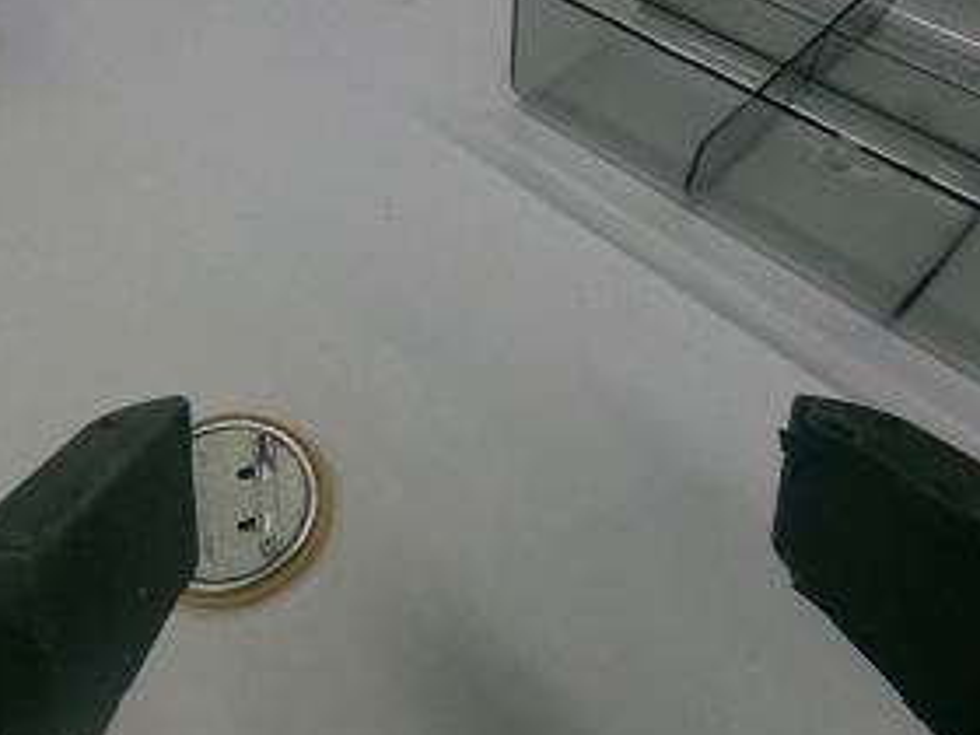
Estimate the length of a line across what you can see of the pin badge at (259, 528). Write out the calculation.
Actual size ≈ 4.2 cm
Edge pixels: (256, 599), (264, 417)
Size in pixels = √((264 − 256)² + (599 − 417)²) = 182 px
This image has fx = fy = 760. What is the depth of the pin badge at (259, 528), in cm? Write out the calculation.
Depth = focal length × actual size / size in pixels = 760 × 4.2 / 182 = 17.5 cm
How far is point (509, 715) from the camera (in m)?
0.14
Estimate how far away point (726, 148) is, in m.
0.18
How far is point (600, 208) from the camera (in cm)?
20.9
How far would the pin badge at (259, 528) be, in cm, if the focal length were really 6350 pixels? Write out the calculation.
Depth = focal length × actual size / size in pixels = 6350 × 4.2 / 182 = 146.5 cm
